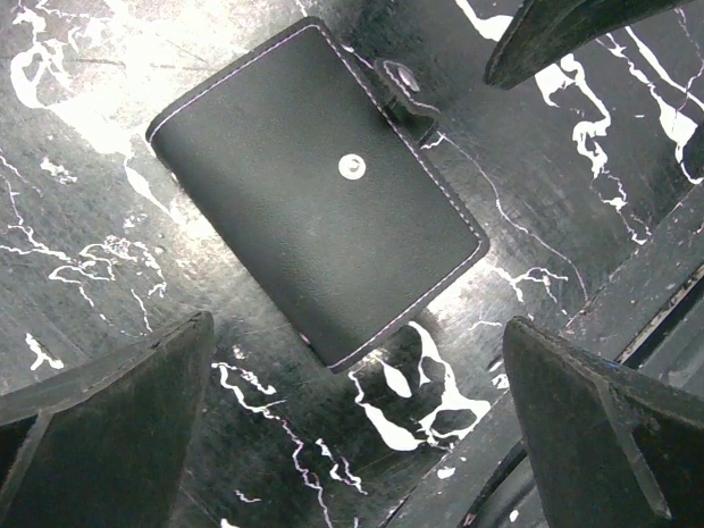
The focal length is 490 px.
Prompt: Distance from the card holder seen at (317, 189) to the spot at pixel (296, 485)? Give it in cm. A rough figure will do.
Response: 11 centimeters

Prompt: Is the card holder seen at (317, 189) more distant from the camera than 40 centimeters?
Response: Nope

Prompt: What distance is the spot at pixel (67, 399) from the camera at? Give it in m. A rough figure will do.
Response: 0.08 meters

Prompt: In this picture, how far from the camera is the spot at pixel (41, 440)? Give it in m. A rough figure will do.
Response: 0.07 meters

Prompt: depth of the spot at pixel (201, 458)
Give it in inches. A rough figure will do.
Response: 7 inches

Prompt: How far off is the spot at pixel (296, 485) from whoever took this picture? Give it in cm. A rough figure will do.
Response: 18 centimeters

